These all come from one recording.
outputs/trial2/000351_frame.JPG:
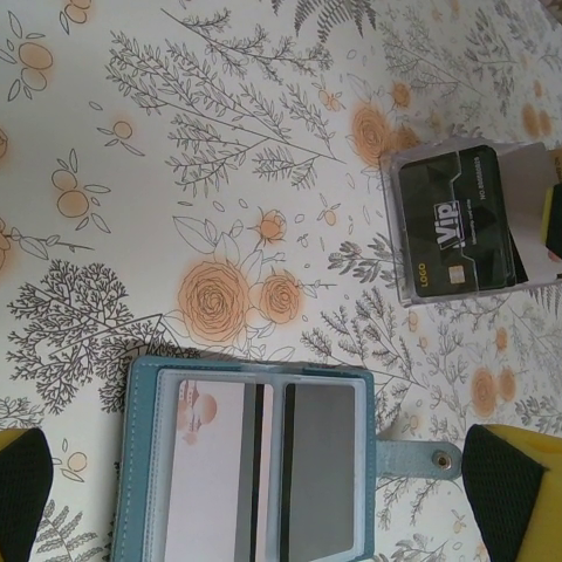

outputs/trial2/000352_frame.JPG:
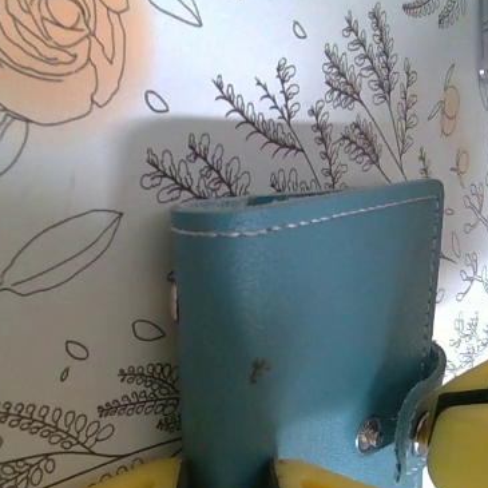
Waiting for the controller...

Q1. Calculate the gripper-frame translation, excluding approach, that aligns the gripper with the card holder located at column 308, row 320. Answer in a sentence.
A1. Go 1.3 centimeters right and 3.0 centimeters up.

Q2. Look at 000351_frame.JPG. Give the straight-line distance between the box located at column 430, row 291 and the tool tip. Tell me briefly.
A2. roughly 24.3 centimeters

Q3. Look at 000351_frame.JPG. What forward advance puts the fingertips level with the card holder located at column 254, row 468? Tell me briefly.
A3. About 8.2 centimeters along the axis.

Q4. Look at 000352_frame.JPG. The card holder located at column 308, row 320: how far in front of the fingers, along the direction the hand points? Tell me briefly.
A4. 0.7 centimeters.

